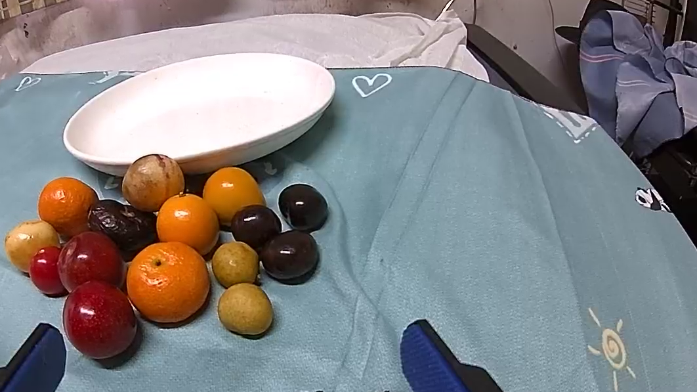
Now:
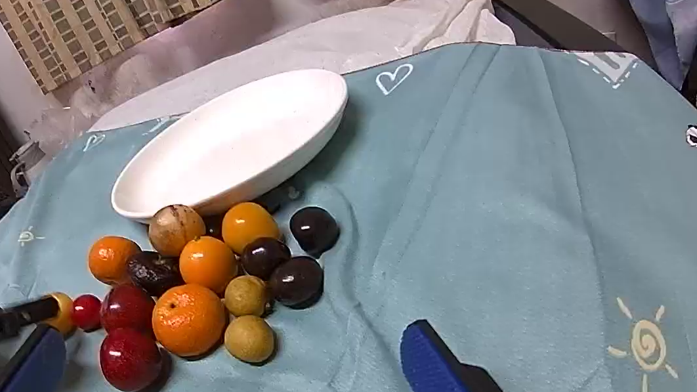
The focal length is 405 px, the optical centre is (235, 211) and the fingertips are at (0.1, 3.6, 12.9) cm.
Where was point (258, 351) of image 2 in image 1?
[260, 322]
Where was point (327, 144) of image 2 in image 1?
[310, 129]
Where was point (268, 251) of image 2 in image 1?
[263, 220]
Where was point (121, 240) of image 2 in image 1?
[79, 184]
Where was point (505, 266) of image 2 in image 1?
[497, 268]
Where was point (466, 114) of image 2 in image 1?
[452, 132]
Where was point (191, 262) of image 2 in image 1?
[174, 219]
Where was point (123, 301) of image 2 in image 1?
[93, 251]
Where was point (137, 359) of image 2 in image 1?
[116, 320]
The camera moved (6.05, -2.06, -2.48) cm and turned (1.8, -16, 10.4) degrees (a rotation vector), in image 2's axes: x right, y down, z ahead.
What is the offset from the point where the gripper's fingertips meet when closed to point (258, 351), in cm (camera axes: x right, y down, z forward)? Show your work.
In image 1: (260, 322)
Lens distortion: small
Corrected for the turn = (260, 322) rotated by (-1.8, 16, -10.4) degrees = (402, 326)
Shift in x = 402 - 258 = 144 px
Pixels from centre = 402 - 235 = 167 px
Depth = (focal length · move right - pixels from centre · move ahead) / shift = (405 · 6.05 - 167 · (-2.48)) / 144 = (2450.25 - (-414.16)) / 144 = 2864.41 / 144 = 19.9 cm
Right of the camera ≈ 1.2 cm
Down from the camera ≈ 7.2 cm
Offset = (right, down, depth) - fingertips = (1.2, 7.2, 19.9) - (0.1, 3.6, 12.9) = (1.1, 3.6, 7.0) cm
Would closing now pinch that exact spot? no
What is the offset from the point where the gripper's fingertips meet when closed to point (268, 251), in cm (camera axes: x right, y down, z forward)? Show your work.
In image 1: (263, 220)
Lens distortion: small
Corrected for the turn = (263, 220) rotated by (-1.8, 16, -10.4) degrees = (384, 217)
Shift in x = 384 - 268 = 116 px
Pixels from centre = 384 - 235 = 149 px
Depth = (focal length · move right - pixels from centre · move ahead) / shift = (405 · 6.05 - 149 · (-2.48)) / 116 = (2450.25 - (-369.52)) / 116 = 2819.77 / 116 = 24.3 cm
Right of the camera = (x - centre x) · depth / focal length = (268 - 235) · 24.3 / 405 = 2.0 cm
Down from the camera = (y - centre y) · depth / focal length = (251 - 211) · 24.3 / 405 = 2.4 cm
Offset = (right, down, depth) - fingertips = (2.0, 2.4, 24.3) - (0.1, 3.6, 12.9) = (1.9, -1.2, 11.4) cm
Would closing now pinch that exact spot? no
